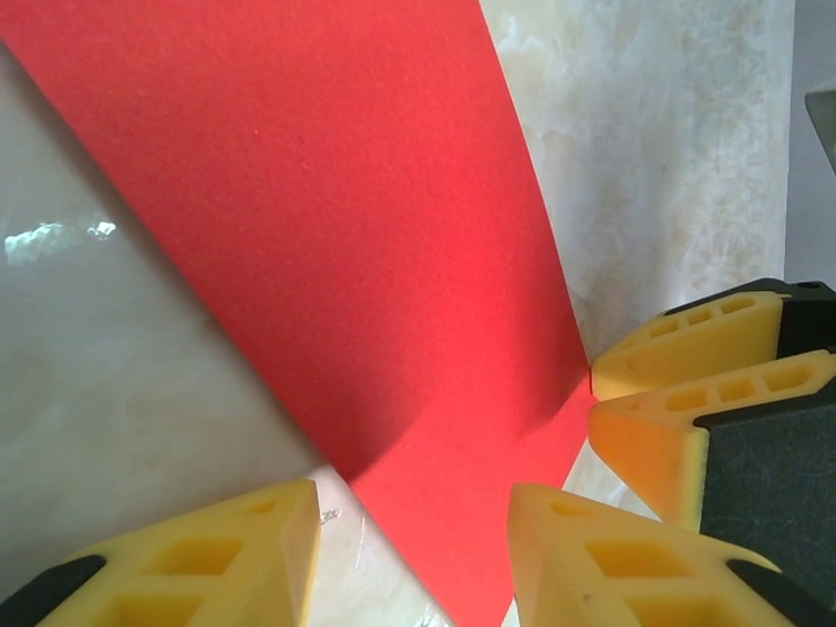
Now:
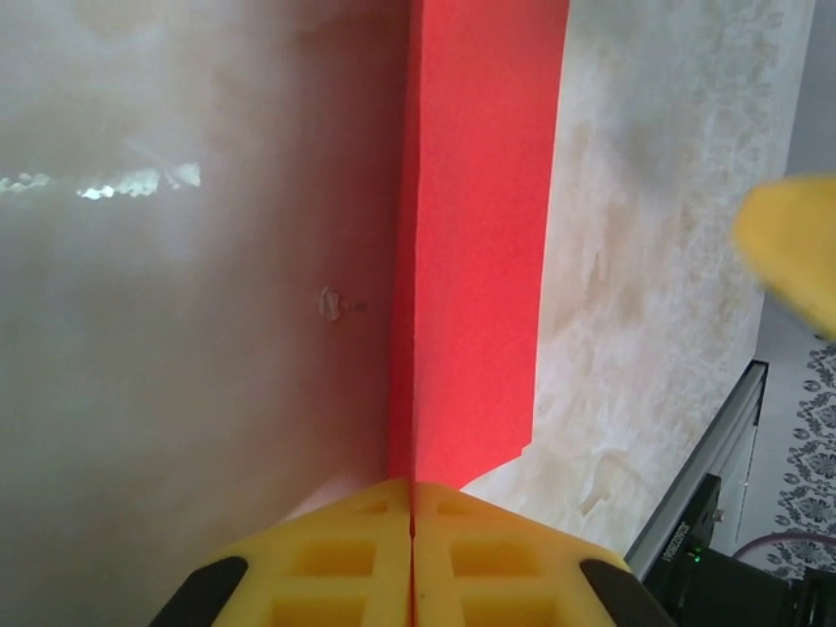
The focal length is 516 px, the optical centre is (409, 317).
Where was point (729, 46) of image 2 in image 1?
[699, 41]
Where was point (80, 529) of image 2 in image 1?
out of view
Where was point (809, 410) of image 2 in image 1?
out of view
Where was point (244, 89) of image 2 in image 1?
[163, 401]
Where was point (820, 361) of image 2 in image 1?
out of view
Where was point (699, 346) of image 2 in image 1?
hidden
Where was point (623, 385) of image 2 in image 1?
hidden
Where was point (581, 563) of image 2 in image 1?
on the gripper
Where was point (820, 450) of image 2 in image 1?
out of view
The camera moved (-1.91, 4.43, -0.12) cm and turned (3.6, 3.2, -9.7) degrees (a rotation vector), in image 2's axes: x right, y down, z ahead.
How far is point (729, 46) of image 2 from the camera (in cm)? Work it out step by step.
Same point in image 1: (699, 41)
Lens distortion: small
With the camera's turn undone = (699, 41) rotated by (-3.6, -3.2, 9.7) degrees = (692, 136)
Parallax in y = 136 - 46 = 90 px
Pixels from centre = 136 - 317 = -181 px
Depth = (focal length * move down - pixels from centre * move ahead) / parallax = (516 * 4.43 - (-181) * (-0.12)) / 90 = (2285.88 - 21.72) / 90 = 2264.16 / 90 = 25.2 cm
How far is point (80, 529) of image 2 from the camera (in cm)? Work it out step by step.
Same point in image 1: out of view, so can't triangulate
Estimated depth: about 7.0 cm
